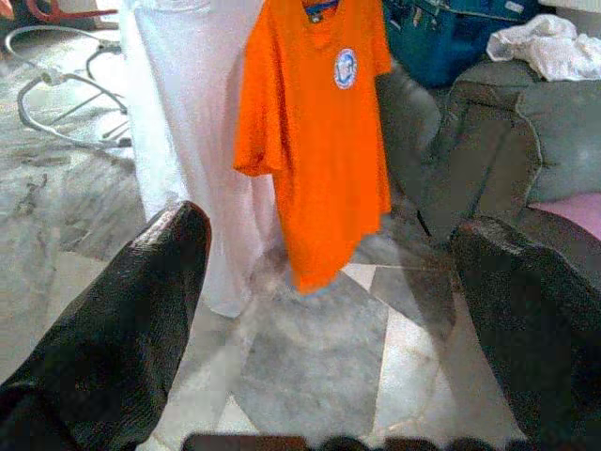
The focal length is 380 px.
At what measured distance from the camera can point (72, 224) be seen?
3.663 feet

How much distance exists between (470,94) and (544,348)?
929 millimetres

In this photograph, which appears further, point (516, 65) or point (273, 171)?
point (516, 65)

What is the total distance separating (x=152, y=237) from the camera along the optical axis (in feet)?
0.265

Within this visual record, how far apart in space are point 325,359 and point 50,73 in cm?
128.7

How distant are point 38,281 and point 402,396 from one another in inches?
35.67

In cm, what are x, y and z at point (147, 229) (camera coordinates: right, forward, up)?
(-3.5, 8.7, -0.2)

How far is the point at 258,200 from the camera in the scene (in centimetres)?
90.9

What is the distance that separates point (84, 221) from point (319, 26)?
0.902 metres

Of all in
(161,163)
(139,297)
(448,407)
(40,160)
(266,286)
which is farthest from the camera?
(40,160)

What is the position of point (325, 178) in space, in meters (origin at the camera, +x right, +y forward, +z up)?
(0.051, 0.758, 0.086)

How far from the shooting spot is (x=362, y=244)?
110.9 cm

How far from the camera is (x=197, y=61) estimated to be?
60.7cm

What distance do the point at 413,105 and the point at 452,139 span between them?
170 mm

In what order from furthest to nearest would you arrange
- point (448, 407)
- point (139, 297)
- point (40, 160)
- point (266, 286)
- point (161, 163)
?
point (40, 160)
point (266, 286)
point (448, 407)
point (161, 163)
point (139, 297)

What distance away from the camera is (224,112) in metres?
0.672

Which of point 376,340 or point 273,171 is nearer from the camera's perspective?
point 273,171

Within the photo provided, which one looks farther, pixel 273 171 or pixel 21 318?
pixel 21 318

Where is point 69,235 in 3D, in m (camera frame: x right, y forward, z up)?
(-0.653, 1.082, -0.036)

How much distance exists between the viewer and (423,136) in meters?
1.012

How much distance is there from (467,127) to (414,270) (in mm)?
392

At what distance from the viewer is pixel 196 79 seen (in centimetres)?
61.5

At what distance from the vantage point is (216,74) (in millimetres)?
632
